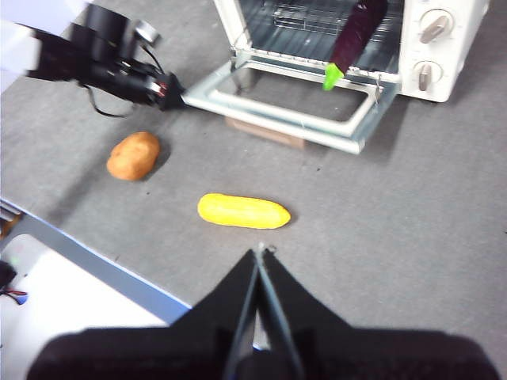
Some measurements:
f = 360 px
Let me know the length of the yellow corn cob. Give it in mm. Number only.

132

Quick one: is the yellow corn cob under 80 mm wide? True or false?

true

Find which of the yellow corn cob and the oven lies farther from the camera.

oven

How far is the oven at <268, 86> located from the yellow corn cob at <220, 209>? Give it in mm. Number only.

267

